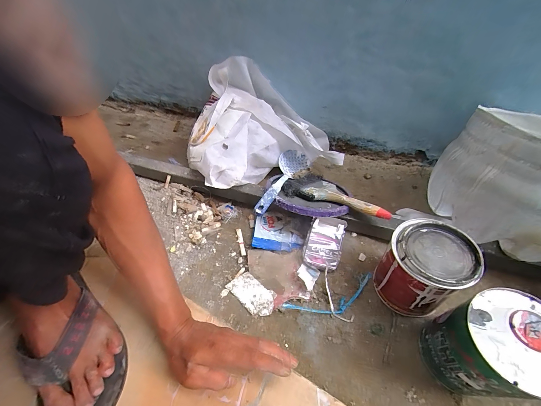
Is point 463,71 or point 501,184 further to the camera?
point 463,71

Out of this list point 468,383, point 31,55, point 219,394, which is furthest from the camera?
point 31,55

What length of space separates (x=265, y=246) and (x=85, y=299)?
0.304 metres

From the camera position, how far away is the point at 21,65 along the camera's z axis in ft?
2.195

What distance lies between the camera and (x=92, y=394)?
1.045 ft

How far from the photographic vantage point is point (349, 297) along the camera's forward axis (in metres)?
0.415

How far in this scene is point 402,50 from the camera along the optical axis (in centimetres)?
48.2

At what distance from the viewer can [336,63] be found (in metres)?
0.534

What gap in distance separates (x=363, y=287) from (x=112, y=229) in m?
0.402

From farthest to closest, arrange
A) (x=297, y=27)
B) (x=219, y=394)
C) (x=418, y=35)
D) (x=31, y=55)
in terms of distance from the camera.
(x=31, y=55) → (x=297, y=27) → (x=418, y=35) → (x=219, y=394)

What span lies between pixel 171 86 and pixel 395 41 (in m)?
0.579

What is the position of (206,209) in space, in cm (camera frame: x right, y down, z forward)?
(-14.1, 1.4, 53.8)

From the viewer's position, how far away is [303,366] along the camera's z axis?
36.0 centimetres

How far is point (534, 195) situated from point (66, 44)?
1.057m

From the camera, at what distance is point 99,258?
1.545ft

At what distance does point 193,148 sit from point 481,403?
63.0cm

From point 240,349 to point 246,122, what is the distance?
0.429 meters

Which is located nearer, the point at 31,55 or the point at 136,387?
the point at 136,387

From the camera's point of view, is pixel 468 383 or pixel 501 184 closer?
pixel 468 383

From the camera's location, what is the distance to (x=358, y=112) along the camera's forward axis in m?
0.582

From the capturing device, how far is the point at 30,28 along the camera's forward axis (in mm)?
633

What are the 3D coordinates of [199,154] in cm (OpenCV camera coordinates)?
(-14.8, -10.2, 51.4)

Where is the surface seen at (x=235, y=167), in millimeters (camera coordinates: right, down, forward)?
(-74, -74, 514)
